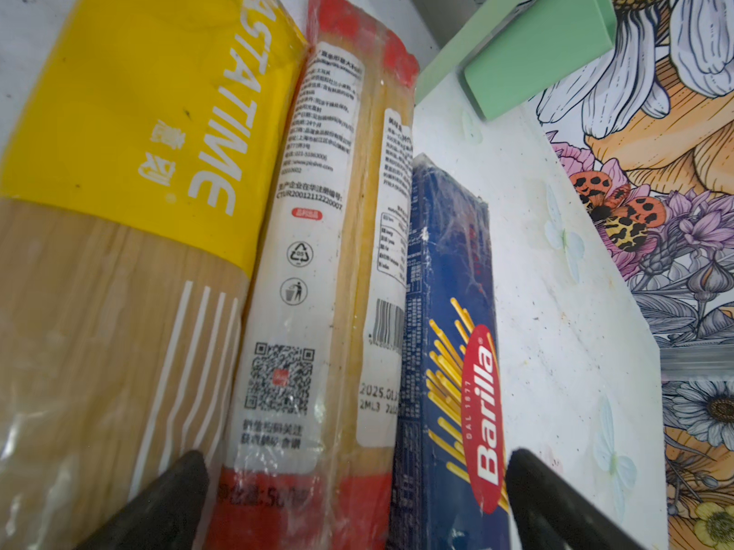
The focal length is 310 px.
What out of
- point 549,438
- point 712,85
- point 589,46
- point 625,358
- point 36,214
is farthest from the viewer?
point 625,358

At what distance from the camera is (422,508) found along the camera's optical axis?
0.429ft

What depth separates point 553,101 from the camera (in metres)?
0.44

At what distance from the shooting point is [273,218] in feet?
0.44

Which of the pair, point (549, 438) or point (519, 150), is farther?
point (519, 150)

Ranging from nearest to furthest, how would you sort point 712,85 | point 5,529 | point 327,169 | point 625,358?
1. point 5,529
2. point 327,169
3. point 712,85
4. point 625,358

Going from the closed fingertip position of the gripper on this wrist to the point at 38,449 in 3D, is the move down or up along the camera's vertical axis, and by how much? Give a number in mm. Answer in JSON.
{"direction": "up", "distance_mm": 17}

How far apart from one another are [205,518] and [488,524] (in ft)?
0.40

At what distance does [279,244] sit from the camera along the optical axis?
0.417 ft

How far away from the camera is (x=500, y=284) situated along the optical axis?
27.8 cm

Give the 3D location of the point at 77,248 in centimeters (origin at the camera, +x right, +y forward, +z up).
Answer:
(-8.0, 8.3, 0.7)

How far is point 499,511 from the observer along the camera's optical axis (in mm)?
145

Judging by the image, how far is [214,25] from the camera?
0.13 meters

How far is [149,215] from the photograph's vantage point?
93 mm

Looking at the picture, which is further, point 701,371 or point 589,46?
point 701,371

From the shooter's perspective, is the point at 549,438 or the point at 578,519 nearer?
the point at 578,519

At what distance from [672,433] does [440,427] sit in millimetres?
625

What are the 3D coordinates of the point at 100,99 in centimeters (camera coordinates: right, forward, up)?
(-8.4, 9.7, 5.2)

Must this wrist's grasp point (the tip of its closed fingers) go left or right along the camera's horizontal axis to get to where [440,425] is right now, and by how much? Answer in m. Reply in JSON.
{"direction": "right", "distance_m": 0.039}

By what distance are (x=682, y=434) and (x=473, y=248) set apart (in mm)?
606

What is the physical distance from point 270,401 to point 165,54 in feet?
0.40

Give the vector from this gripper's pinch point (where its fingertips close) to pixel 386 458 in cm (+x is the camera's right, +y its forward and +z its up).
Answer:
(1.2, 3.4, -1.7)

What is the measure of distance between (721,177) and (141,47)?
0.59 meters

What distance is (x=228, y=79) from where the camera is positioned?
12.3 cm

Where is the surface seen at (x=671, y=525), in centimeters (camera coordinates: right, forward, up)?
(43.7, 43.9, -33.6)

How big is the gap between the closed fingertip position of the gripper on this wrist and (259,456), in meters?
0.04

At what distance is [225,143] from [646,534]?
548 mm
